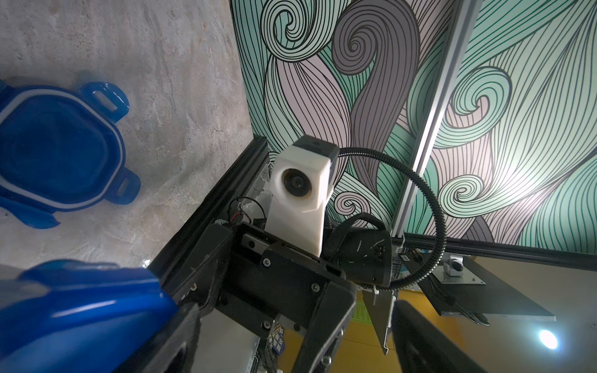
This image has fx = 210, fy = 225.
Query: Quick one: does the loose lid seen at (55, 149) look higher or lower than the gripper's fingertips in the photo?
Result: In the photo, the loose lid seen at (55, 149) appears higher than the gripper's fingertips.
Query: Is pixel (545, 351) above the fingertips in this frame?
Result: No.
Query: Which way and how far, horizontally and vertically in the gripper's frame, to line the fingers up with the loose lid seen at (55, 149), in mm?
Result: It's 172 mm to the left and 45 mm up in the gripper's frame.
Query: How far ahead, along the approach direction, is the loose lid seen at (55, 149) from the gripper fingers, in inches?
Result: Roughly 3 in.
